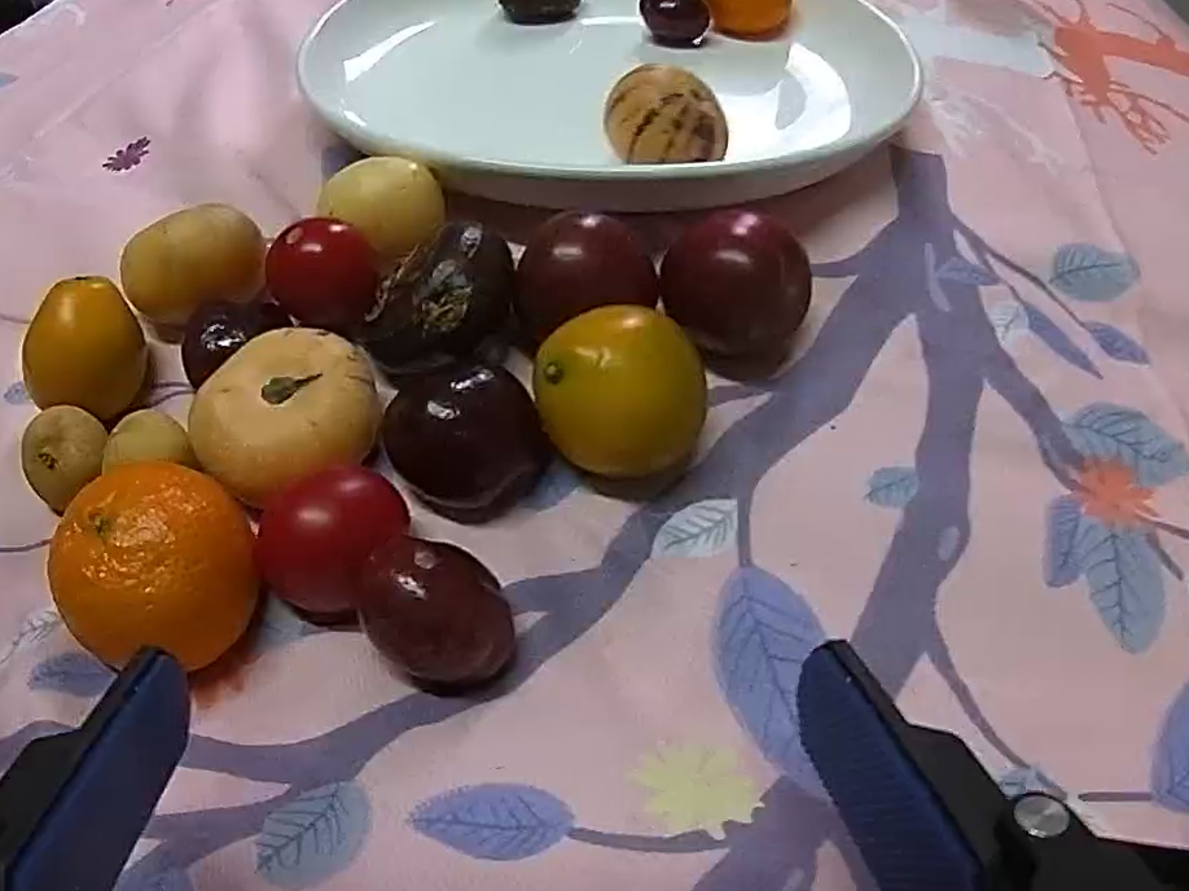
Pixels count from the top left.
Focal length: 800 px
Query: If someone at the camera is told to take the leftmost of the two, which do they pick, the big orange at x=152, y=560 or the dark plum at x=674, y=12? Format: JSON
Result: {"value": "the big orange"}
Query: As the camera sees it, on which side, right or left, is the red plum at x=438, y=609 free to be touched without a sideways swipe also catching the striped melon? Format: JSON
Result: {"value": "left"}
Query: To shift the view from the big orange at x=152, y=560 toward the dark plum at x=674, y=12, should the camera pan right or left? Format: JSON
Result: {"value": "right"}
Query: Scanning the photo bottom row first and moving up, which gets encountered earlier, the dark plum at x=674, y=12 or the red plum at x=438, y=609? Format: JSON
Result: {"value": "the red plum"}
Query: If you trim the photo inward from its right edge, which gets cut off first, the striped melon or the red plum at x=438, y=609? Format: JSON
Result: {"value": "the striped melon"}
